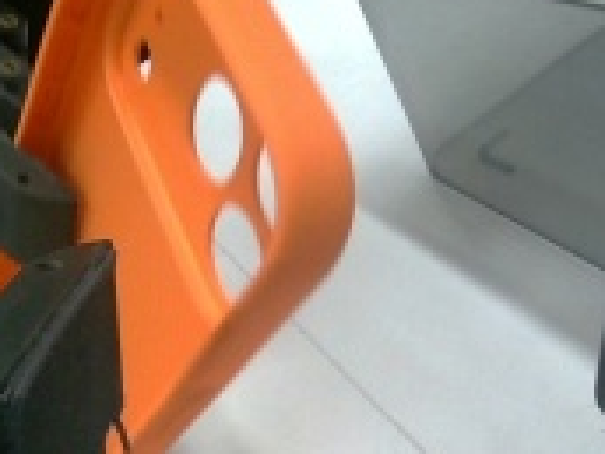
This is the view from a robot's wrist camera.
Tell me if point (x=353, y=304) is beyond 500mm from the camera. Answer yes or no.
no
what is distance of point (x=283, y=100) to the camera
[millimeters] No need to be exact. Use a full sentence.
Point (x=283, y=100) is at a depth of 102mm.
What is the distance between the camera and point (x=40, y=311), in millimeters? No need to be exact. Use a full sentence.
The distance from the camera to point (x=40, y=311) is 77mm.
